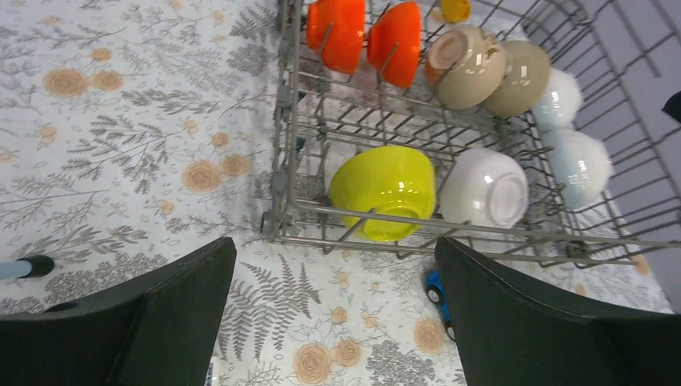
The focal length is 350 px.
* **fingertip closer (the yellow-green bowl @ (384, 181) or the orange-red bowl @ (396, 30)):** The yellow-green bowl
